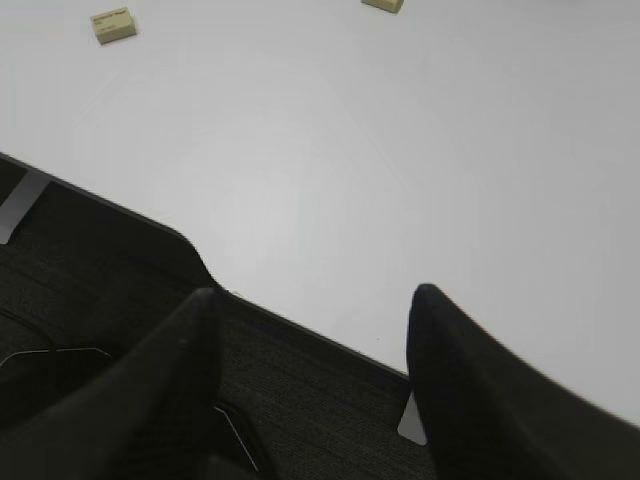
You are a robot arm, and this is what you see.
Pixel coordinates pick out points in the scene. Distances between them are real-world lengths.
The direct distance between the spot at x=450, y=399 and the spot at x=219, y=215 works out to 27.9 cm.
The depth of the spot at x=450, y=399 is 9.2 cm.
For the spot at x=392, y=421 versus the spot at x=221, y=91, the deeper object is the spot at x=392, y=421.
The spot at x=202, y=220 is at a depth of 35.0 cm.
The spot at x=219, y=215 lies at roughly 35.1 cm from the camera.
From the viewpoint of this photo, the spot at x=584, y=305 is 32.9 cm away.
